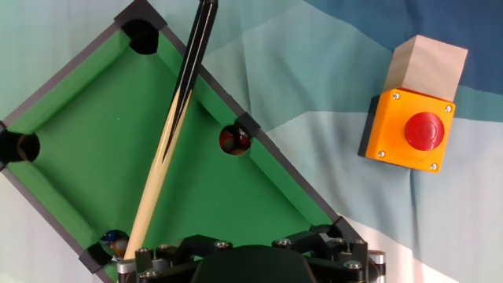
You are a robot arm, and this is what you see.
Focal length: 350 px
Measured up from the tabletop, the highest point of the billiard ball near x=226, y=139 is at four centimetres.
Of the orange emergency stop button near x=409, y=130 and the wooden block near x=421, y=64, the orange emergency stop button is taller.
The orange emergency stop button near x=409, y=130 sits thirty-six centimetres from the camera.
